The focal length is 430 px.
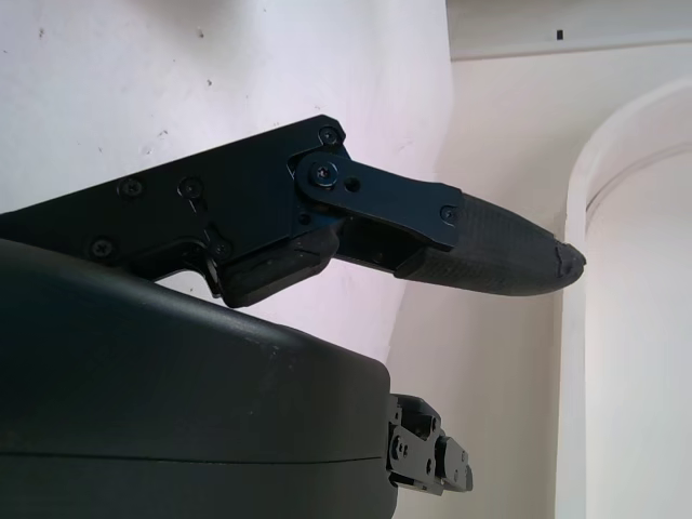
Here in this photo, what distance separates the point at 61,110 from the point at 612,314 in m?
0.846

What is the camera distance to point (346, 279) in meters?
0.470

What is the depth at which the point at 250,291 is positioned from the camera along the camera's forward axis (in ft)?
0.282

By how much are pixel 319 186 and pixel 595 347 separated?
2.573 ft

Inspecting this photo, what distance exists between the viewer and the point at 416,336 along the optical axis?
0.743 metres

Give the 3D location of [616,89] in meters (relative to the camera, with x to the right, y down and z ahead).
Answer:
(0.668, -0.437, 1.073)

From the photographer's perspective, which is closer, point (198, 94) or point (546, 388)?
point (198, 94)

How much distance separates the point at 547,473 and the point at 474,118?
34.25 inches

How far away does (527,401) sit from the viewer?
642mm

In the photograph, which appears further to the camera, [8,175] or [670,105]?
[670,105]

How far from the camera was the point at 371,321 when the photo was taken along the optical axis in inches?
21.88

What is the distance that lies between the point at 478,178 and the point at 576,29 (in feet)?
2.228

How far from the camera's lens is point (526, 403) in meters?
0.641

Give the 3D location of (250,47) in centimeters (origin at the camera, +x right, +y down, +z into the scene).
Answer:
(-6.9, -14.2, 28.0)

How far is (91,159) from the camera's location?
7.38 inches

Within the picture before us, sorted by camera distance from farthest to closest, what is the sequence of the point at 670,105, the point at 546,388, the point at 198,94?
the point at 670,105
the point at 546,388
the point at 198,94

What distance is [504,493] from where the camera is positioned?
0.579m

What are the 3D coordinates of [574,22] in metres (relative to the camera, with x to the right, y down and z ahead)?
(0.668, -0.725, 1.279)

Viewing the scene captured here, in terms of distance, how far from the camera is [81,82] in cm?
18.0

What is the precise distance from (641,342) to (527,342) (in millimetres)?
207

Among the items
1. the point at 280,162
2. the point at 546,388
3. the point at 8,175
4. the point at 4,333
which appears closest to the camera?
the point at 4,333

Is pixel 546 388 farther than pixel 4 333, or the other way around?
pixel 546 388

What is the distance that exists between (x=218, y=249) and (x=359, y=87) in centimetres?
40.9
